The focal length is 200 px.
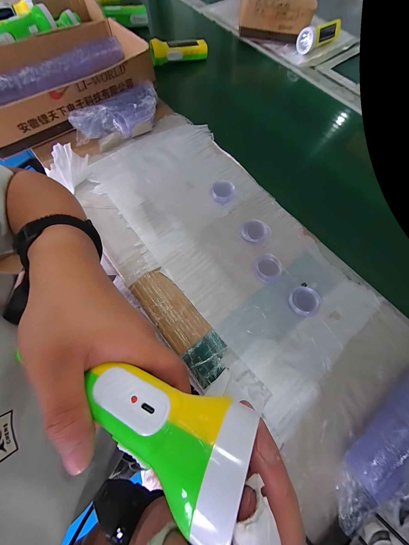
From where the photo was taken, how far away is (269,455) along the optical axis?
94 mm

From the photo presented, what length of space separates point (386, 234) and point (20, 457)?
89.6cm

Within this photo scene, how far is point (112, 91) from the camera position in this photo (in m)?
0.45

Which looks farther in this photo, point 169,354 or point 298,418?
point 298,418

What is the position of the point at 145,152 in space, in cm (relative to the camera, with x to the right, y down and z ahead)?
(-13.2, -27.0, 43.8)

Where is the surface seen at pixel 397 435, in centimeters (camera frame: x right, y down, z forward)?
(24.1, 20.4, 24.3)

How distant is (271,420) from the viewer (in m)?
0.28

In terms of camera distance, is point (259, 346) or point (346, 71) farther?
point (346, 71)

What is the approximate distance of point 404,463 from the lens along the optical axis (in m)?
0.23

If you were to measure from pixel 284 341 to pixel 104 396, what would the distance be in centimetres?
27.6

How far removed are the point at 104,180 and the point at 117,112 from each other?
0.506 feet

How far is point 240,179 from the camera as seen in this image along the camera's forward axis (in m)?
0.42

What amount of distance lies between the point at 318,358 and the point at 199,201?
1.151ft

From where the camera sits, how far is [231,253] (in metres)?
0.36

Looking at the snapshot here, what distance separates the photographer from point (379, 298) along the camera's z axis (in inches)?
13.29

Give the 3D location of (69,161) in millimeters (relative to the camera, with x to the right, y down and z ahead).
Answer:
(-264, -218, 383)

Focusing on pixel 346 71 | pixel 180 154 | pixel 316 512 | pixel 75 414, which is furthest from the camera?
pixel 346 71

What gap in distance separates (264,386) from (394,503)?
17.8 cm

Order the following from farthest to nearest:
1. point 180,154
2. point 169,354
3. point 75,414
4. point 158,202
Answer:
point 180,154 > point 158,202 > point 169,354 > point 75,414

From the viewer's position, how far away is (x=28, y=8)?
17.75 inches

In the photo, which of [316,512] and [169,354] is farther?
[316,512]

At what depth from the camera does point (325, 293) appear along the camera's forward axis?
34.1 centimetres

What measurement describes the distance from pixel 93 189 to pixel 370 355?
22.92 inches
